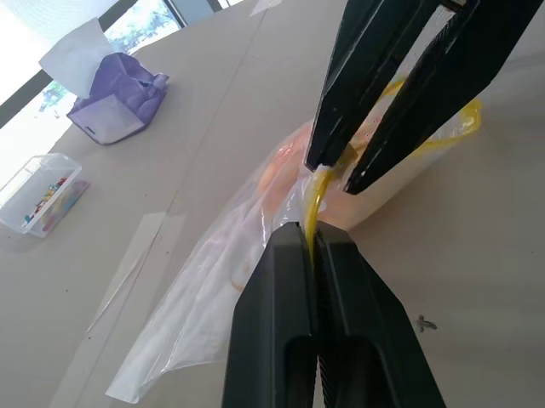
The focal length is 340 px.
Operator: distance from camera to the point at (250, 100)? Use centimeters. Reply in plain English.
Robot: 35.6 centimetres or so.
Operator: I'm trying to figure out if the yellow zip strip at (312, 213) or the point at (258, 44) is closer to the camera. Which? Reply in plain English.
Robot: That's the yellow zip strip at (312, 213).
Operator: Need depth of the point at (53, 349) from the camera. Use centimeters. Reply in plain English.
Robot: Roughly 26.0 centimetres.
Operator: What distance is the point at (420, 309) from the camera at? Use centimeters. Reply in plain English.
Robot: It's 15.0 centimetres away.
Operator: Checking: how far is the point at (157, 263) from my camera right now? Use centimeters. Reply in plain English.
Robot: 26.4 centimetres from the camera.
Operator: Give the depth of the point at (109, 15) relative to the camera. Use centimeters. Reply in plain English.
Robot: 83.2 centimetres.
Operator: the depth at the point at (307, 207)? Use centimeters. Reply in plain English.
Robot: Close to 9.4 centimetres.
